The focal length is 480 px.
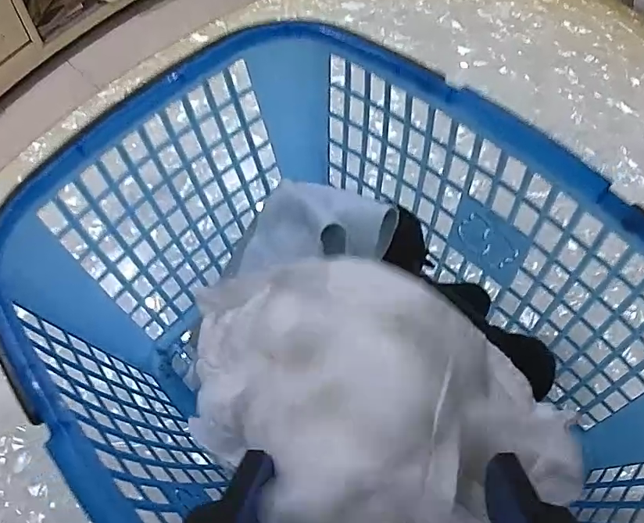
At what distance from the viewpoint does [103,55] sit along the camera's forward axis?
1257mm

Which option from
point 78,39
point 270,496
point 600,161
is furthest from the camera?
point 78,39

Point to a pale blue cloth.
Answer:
[308, 227]

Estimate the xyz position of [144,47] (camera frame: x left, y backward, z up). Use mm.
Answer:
(531, -1246, 643)

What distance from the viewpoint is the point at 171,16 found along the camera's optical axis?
1327 mm

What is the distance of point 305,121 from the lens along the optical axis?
0.226 metres

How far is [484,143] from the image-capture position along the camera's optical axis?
0.166 meters

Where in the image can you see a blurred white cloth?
(370,430)

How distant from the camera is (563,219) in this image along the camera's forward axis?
0.535 ft

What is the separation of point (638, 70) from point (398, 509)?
483 mm

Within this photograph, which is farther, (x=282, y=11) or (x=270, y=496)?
(x=282, y=11)

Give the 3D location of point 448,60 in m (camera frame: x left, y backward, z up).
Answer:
(-0.105, -0.384, 0.180)

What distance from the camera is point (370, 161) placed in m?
0.219

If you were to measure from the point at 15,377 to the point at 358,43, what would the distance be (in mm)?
171

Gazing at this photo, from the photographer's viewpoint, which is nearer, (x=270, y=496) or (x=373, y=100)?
(x=270, y=496)

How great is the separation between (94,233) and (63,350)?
0.052 m

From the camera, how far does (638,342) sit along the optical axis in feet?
0.503

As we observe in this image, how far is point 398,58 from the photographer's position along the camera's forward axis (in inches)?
6.76

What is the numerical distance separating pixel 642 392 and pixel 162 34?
58.19 inches
